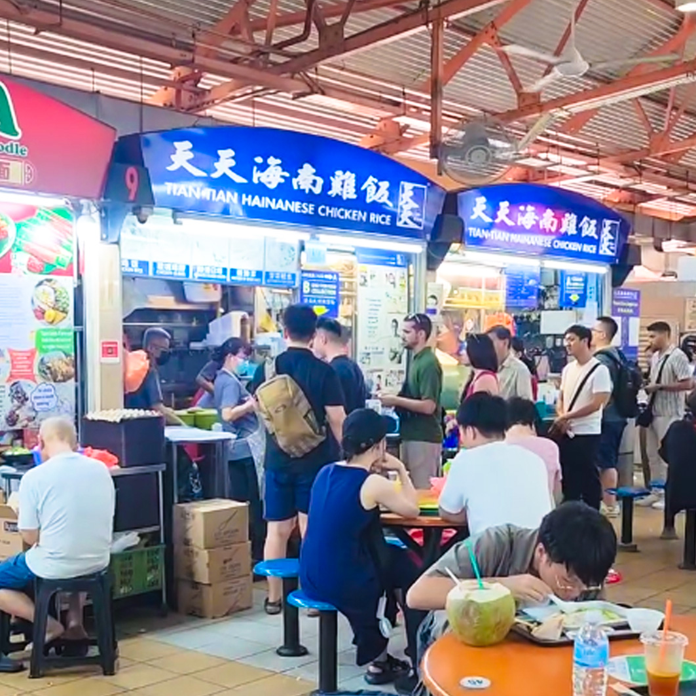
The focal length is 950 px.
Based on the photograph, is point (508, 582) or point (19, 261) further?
point (19, 261)

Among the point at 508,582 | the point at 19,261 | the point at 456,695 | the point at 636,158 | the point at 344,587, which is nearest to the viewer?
the point at 456,695

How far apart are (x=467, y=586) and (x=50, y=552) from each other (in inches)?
100

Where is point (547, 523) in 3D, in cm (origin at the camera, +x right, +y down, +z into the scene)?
(53, 47, 254)

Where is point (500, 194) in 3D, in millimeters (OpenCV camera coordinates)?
(1358, -1369, 8490)

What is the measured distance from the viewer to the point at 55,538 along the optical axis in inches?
171

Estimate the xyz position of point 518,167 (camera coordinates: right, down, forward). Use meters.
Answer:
(1.94, -2.05, 10.89)

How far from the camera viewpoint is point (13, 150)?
16.4 ft

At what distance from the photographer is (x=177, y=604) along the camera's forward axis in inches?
219

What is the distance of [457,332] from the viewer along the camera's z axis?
8.98m

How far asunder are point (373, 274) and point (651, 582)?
340 centimetres

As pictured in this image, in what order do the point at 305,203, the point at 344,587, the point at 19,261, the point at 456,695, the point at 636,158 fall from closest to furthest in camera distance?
1. the point at 456,695
2. the point at 344,587
3. the point at 19,261
4. the point at 305,203
5. the point at 636,158

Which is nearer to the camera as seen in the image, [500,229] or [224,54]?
[224,54]

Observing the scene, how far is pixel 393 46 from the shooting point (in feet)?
25.7

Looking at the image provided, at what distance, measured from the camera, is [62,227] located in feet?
18.9

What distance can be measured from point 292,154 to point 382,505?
323 centimetres

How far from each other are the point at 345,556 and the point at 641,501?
241 inches

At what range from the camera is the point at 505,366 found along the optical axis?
703cm

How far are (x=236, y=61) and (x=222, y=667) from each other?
4158 millimetres

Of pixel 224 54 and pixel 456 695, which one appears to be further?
pixel 224 54

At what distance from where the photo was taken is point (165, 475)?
5.68m

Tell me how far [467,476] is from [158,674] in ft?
6.18

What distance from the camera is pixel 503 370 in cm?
701
